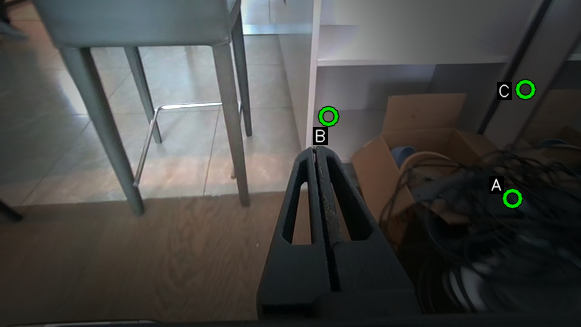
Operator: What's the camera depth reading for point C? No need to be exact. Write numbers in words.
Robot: Seventy-nine centimetres
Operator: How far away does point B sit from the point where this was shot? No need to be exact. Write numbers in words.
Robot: One hundred twenty-one centimetres
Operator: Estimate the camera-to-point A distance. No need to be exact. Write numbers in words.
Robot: Fifty-seven centimetres
